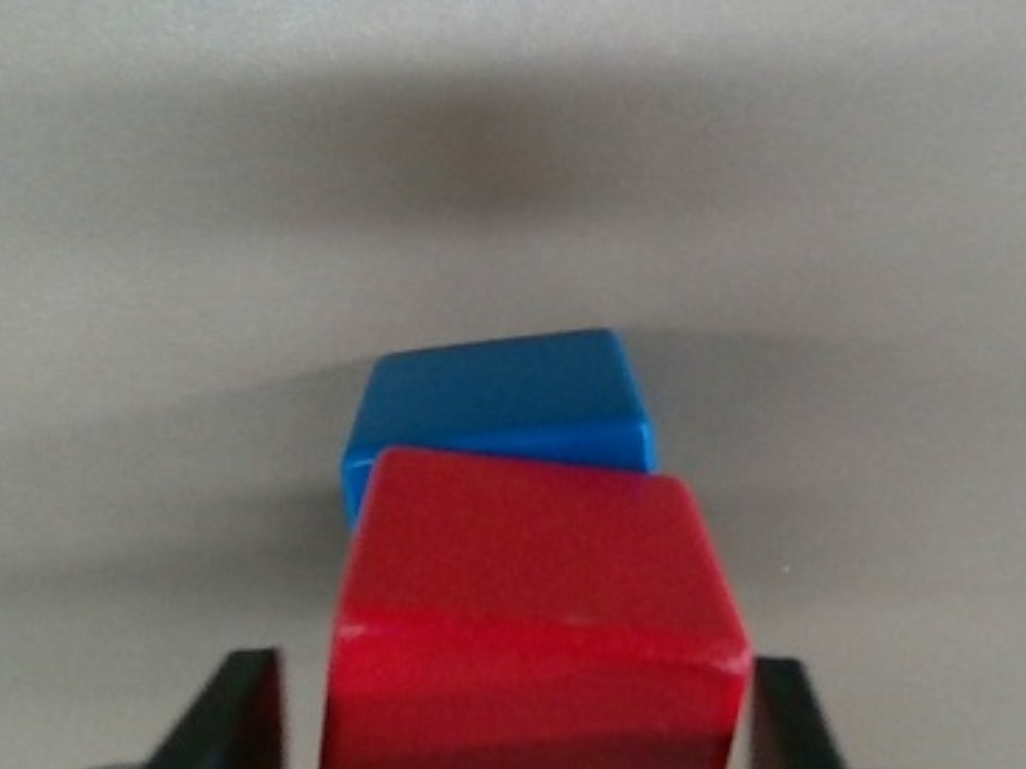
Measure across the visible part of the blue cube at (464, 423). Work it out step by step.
Actual span ~ 4.9 cm
Opposite edges: (349, 445), (637, 391)
Apparent span = sqrt((637 - 349)**2 + (445 - 391)**2) = 293 px
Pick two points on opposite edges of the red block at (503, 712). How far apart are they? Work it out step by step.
Actual span ~ 4.8 cm
Opposite edges: (329, 697), (732, 733)
Apparent span = sqrt((732 - 329)**2 + (733 - 697)**2) = 405 px
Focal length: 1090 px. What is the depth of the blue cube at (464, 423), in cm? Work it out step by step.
Distance from the camera = focal length * actual span / apparent span = 1090 * 4.9 / 293 = 18.2 cm
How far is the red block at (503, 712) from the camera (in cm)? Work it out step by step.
Distance from the camera = focal length * actual span / apparent span = 1090 * 4.8 / 405 = 12.9 cm
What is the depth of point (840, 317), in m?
0.220
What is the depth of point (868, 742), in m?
0.248
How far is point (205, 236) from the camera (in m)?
0.204
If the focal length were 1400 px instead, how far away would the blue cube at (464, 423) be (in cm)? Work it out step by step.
Distance from the camera = focal length * actual span / apparent span = 1400 * 4.9 / 293 = 23.4 cm
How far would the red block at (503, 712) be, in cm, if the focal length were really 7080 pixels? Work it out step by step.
Distance from the camera = focal length * actual span / apparent span = 7080 * 4.8 / 405 = 83.9 cm
